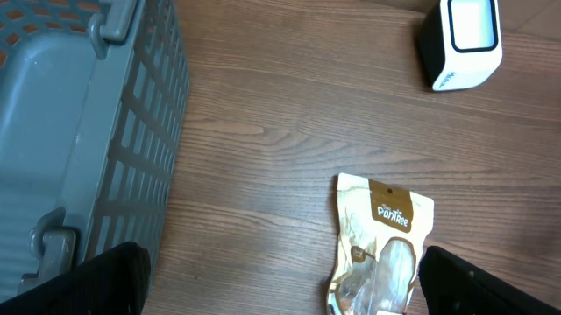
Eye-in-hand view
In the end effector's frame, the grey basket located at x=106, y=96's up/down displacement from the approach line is 34 millimeters up.
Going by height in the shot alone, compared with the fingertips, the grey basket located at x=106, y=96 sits higher.
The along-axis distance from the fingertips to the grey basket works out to 84 millimeters.
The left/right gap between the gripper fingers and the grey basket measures 96 millimeters to the left.
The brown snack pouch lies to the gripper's right.
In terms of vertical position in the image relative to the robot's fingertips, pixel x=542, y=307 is further down.
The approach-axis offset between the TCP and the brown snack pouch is 231 millimeters.
